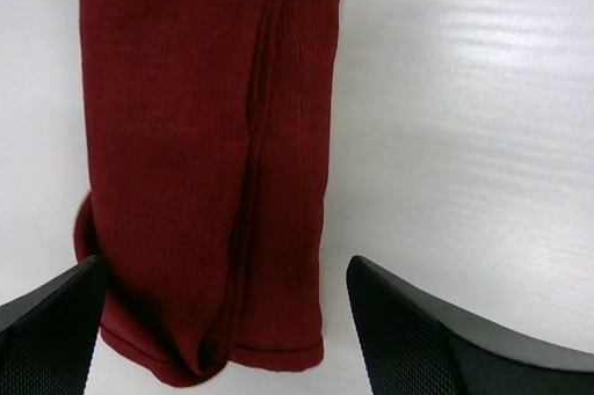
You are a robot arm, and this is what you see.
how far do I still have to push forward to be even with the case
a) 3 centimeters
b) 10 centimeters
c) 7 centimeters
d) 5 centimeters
d) 5 centimeters

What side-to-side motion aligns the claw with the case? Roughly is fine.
left 1 centimeter

